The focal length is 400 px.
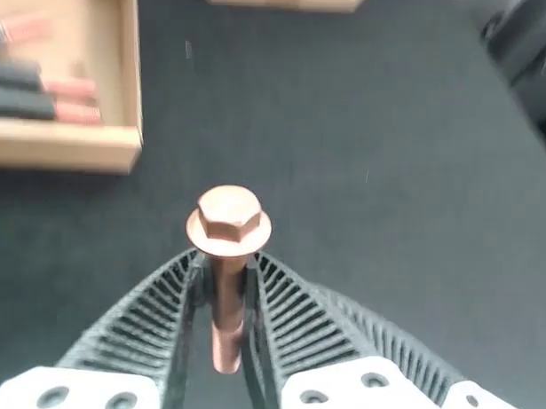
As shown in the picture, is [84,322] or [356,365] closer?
[356,365]

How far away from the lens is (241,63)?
354 mm

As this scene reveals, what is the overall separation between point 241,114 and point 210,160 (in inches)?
2.18

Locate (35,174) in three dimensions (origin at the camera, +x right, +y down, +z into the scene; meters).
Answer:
(-0.143, -0.018, 0.242)

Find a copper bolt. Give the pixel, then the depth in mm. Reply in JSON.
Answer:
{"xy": [227, 224], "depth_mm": 105}

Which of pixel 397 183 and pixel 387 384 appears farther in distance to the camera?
pixel 397 183

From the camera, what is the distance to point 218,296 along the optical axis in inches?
4.93

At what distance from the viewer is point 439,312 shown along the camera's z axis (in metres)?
0.32

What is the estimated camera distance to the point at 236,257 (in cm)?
10.8

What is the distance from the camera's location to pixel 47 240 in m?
0.23

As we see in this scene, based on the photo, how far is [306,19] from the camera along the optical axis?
0.42 meters

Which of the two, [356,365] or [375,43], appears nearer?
[356,365]

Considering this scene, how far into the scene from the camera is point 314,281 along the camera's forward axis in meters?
0.28

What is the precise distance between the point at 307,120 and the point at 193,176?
12.5 centimetres

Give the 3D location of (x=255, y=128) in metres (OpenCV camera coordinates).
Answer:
(-0.014, -0.062, 0.327)

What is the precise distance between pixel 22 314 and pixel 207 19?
0.919 feet

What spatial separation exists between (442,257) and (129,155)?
0.866ft

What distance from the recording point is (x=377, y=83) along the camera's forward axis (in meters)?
0.42
